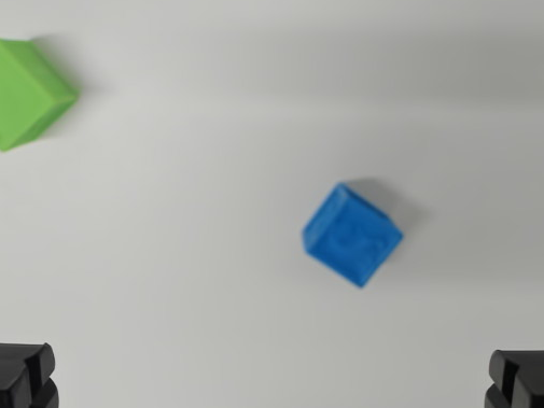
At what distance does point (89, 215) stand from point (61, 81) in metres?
0.107

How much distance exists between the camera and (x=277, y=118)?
1.419 ft

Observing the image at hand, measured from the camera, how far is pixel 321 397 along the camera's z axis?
0.492 metres

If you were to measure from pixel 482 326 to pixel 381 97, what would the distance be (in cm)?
22.1

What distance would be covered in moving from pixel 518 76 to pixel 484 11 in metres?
0.057

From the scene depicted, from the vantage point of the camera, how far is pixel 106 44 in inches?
16.49

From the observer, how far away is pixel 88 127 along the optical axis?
1.422 ft

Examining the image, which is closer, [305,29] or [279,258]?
[305,29]

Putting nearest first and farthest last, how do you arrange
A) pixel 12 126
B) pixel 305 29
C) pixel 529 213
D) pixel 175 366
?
1. pixel 12 126
2. pixel 305 29
3. pixel 529 213
4. pixel 175 366

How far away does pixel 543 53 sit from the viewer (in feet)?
1.382

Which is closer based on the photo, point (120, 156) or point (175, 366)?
point (120, 156)

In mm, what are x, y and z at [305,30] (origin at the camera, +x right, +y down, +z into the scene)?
(25, -131, 417)

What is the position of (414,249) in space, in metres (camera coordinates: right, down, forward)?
(0.120, 0.038, 0.458)

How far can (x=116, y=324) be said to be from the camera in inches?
18.63

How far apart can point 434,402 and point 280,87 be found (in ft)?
1.030

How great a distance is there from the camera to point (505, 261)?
18.18 inches

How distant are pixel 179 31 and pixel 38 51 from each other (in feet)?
0.349

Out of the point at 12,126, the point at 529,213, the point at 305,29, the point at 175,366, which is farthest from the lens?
the point at 175,366

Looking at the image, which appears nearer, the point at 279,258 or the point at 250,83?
the point at 250,83

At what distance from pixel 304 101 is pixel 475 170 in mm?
151

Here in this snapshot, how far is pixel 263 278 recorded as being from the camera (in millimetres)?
464

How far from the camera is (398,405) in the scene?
49.4 cm

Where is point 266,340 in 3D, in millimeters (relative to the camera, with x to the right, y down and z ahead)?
(-5, 121, 478)
